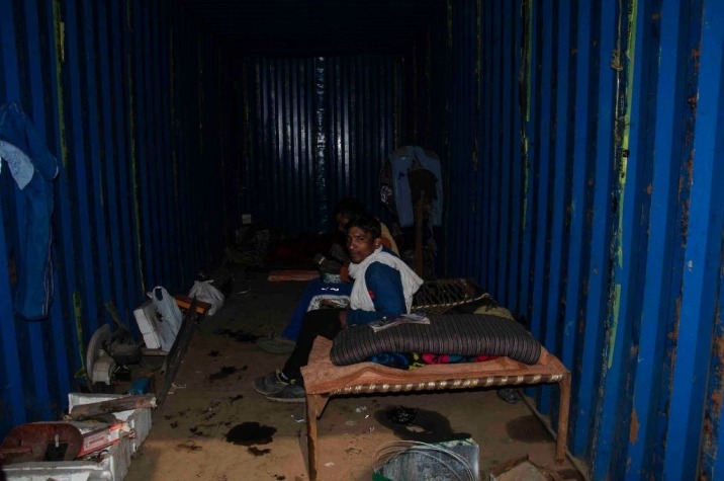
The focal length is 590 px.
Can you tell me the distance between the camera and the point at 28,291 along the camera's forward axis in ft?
11.3

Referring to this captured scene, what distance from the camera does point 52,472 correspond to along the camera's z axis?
3.04 meters

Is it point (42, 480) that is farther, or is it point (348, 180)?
point (348, 180)

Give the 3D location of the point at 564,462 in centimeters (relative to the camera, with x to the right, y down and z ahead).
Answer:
(123, 134, 358)

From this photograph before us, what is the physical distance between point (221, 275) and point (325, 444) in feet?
14.7

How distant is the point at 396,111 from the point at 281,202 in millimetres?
2767

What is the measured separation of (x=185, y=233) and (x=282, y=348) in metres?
2.68

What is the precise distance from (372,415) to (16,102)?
10.1 feet

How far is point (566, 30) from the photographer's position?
11.7 feet

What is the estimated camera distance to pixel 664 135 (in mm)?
2637

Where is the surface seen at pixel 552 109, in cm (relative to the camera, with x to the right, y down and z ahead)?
(123, -84, 381)

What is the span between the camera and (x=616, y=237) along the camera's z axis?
3.01m

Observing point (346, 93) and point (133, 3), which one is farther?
point (346, 93)

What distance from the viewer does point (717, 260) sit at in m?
2.39

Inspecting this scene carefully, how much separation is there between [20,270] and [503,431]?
323 centimetres

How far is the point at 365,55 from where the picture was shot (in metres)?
10.9

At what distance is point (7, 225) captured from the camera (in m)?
3.48

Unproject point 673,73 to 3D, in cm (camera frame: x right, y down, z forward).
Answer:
(137, -73, 259)

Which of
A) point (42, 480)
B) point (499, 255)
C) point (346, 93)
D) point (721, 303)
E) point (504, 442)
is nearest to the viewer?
point (721, 303)

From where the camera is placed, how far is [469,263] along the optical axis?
20.4 feet

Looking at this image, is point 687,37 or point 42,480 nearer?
point 687,37

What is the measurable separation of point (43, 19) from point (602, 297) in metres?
3.95

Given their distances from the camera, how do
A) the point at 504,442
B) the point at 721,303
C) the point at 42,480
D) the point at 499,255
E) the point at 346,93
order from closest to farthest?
the point at 721,303 < the point at 42,480 < the point at 504,442 < the point at 499,255 < the point at 346,93
